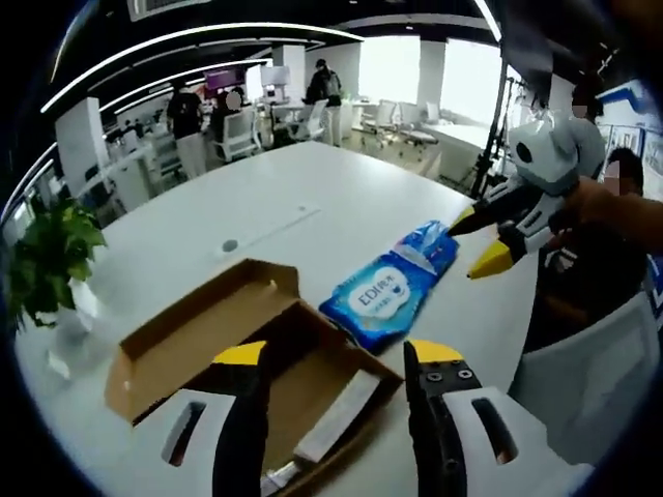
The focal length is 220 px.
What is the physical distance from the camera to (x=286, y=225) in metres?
0.513

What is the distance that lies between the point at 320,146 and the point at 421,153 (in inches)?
115.34

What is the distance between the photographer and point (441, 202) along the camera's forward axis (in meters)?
0.619

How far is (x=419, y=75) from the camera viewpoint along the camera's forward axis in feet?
11.485

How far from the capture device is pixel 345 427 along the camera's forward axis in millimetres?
162

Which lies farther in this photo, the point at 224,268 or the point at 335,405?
the point at 224,268

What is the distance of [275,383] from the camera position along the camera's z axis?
0.805 ft

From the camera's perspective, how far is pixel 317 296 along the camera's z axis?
1.193ft

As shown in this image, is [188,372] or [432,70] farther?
[432,70]

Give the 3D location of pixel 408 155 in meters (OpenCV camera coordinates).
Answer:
(1.220, -1.603, 3.452)

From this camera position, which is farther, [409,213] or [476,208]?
[409,213]

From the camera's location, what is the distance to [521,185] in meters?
0.179

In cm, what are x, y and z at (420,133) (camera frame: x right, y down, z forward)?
(138.7, -195.5, 318.8)

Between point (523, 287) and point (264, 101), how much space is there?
3998 millimetres

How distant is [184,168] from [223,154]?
56.7 cm

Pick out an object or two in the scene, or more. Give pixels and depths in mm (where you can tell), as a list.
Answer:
- potted plant (47, 259)
- shoe box (243, 347)
- white round table (311, 192): 641 mm
- blue wipes pack (388, 294): 331 mm

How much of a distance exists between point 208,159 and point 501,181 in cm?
294.5

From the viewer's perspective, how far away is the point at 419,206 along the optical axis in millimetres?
591
